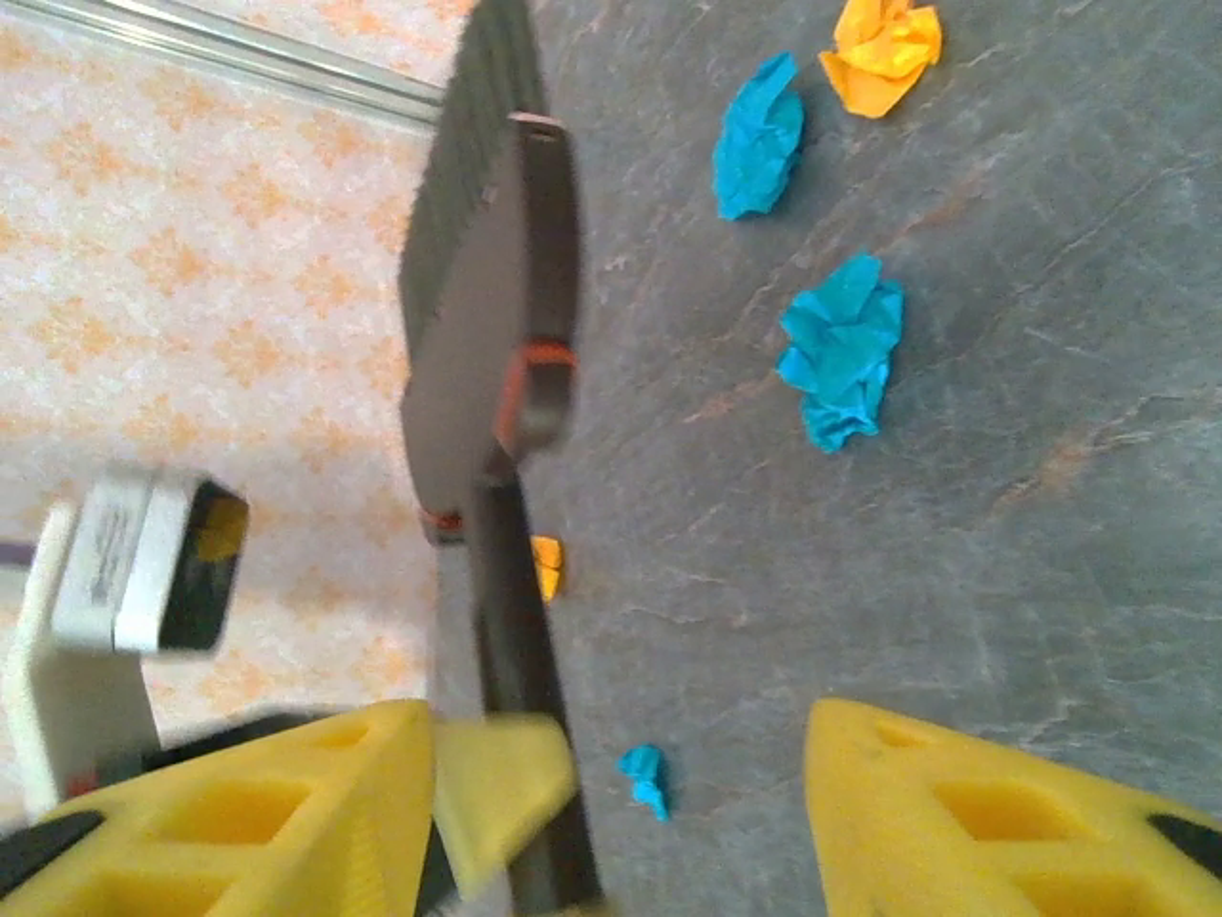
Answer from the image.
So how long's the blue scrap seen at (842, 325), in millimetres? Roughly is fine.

~72mm

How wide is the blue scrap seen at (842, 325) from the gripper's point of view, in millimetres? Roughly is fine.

~38mm

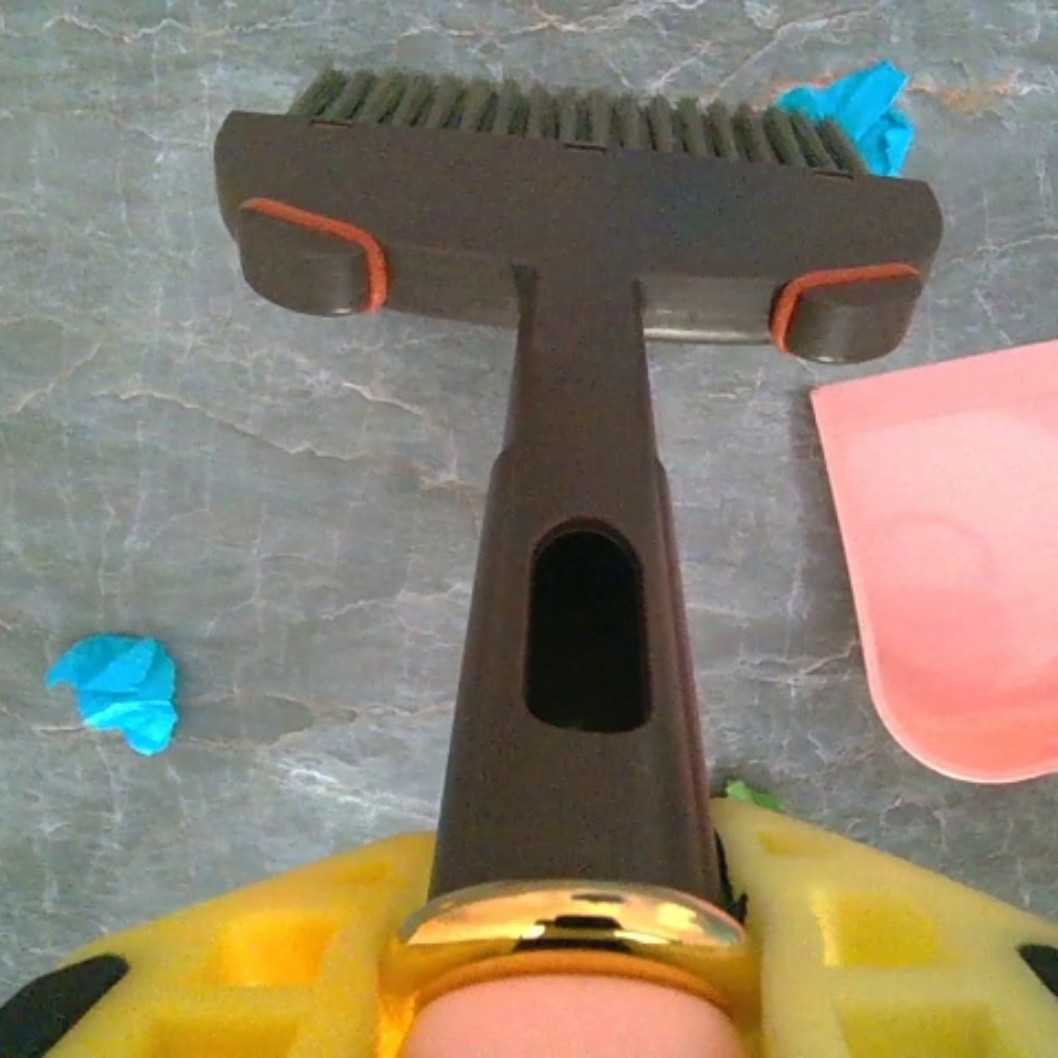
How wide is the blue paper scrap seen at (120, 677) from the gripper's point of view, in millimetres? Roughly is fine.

~37mm

